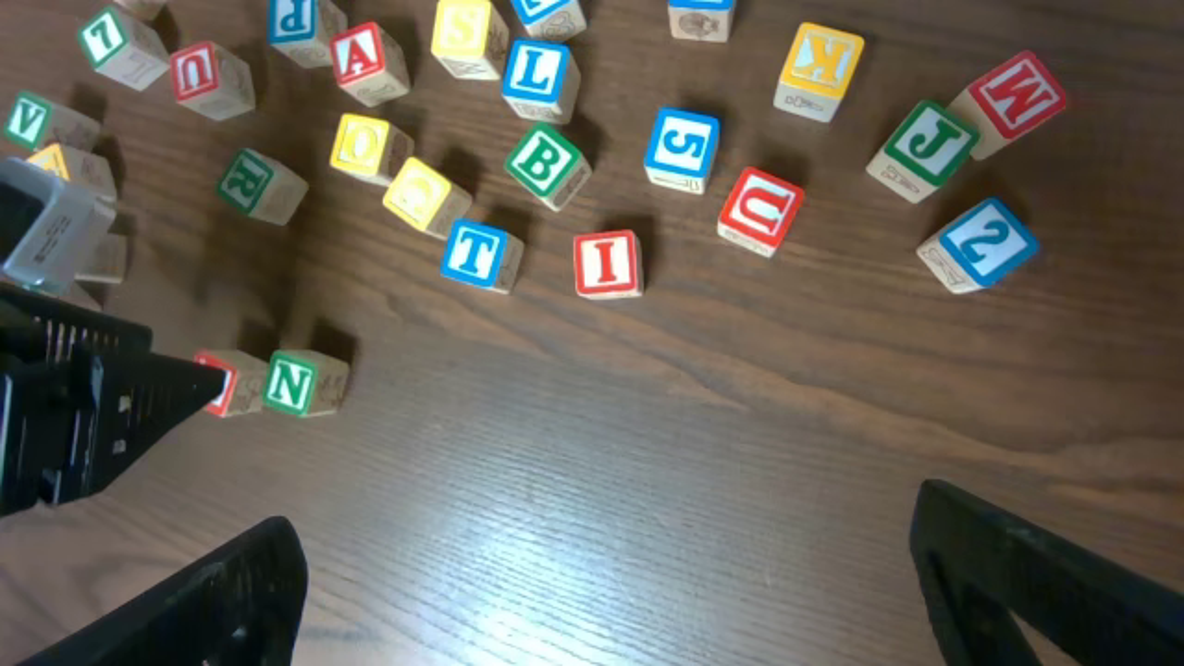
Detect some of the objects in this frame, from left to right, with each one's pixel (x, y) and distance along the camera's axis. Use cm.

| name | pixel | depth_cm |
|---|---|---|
| wooden letter block | [34, 123] | 36.5 |
| wooden letter block | [119, 47] | 35.4 |
| wooden letter block | [254, 184] | 33.1 |
| wooden letter block | [304, 383] | 32.1 |
| wooden letter block | [369, 63] | 31.9 |
| wooden letter block | [419, 195] | 31.0 |
| wooden letter block | [478, 256] | 30.3 |
| wooden letter block | [544, 163] | 29.8 |
| wooden letter block | [607, 265] | 28.9 |
| wooden letter block | [681, 152] | 28.4 |
| wooden letter block | [761, 208] | 27.6 |
| wooden letter block | [822, 63] | 27.3 |
| wooden letter block | [931, 145] | 26.2 |
| wooden letter block | [985, 245] | 25.6 |
| wooden letter block | [1020, 95] | 25.5 |

